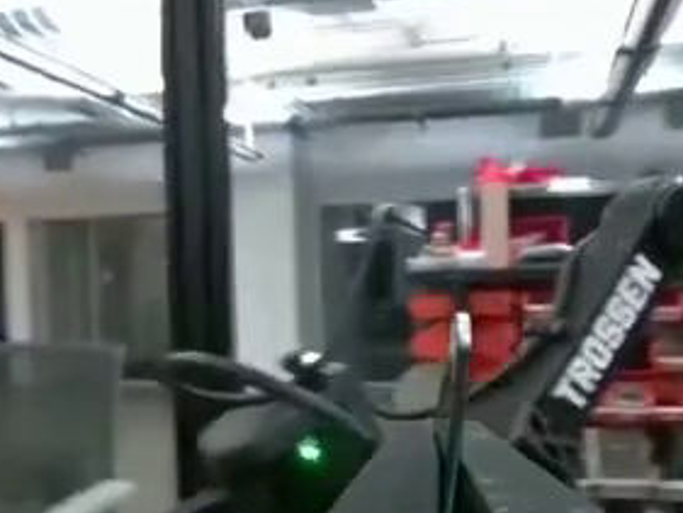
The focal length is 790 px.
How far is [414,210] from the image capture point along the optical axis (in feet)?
15.515

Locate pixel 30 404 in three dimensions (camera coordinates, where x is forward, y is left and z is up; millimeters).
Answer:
(2060, 818, -392)

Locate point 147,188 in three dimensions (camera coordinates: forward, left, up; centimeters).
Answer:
(465.4, 112.9, 38.7)

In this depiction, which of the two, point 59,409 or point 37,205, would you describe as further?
point 37,205

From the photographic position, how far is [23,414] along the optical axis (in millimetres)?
2060

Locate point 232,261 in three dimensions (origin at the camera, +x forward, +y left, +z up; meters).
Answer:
(0.526, 0.072, -0.004)

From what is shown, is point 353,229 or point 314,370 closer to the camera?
point 314,370

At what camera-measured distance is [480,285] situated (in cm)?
244.1

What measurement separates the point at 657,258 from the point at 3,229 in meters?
4.826

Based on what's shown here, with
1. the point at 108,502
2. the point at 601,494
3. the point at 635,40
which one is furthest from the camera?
the point at 635,40

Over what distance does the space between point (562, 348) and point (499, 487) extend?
0.340 metres

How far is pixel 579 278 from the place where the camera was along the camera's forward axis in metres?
0.428

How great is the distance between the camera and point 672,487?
192.0 centimetres

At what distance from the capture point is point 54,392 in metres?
2.051

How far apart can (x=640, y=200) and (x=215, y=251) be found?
26.1cm

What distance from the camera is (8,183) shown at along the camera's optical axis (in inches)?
187.19

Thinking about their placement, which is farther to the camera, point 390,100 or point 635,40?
point 390,100

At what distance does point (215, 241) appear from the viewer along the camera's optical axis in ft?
1.692

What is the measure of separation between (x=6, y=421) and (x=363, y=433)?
1.966 m

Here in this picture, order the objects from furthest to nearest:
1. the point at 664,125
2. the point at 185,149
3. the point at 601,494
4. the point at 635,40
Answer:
1. the point at 664,125
2. the point at 635,40
3. the point at 601,494
4. the point at 185,149

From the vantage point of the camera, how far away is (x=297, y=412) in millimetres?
337

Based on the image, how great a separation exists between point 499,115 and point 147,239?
2192 millimetres

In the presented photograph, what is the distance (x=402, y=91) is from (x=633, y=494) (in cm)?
309.8
